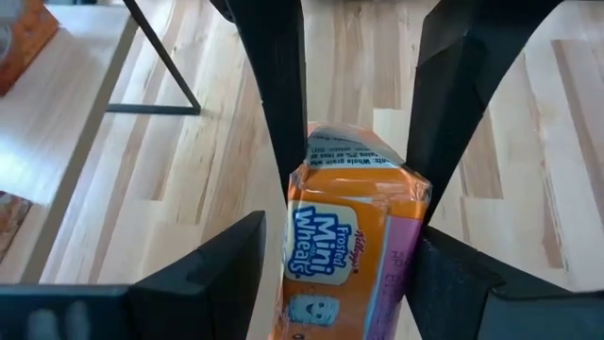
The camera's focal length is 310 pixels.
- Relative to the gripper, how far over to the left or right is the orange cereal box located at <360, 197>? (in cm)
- 0.5 centimeters right
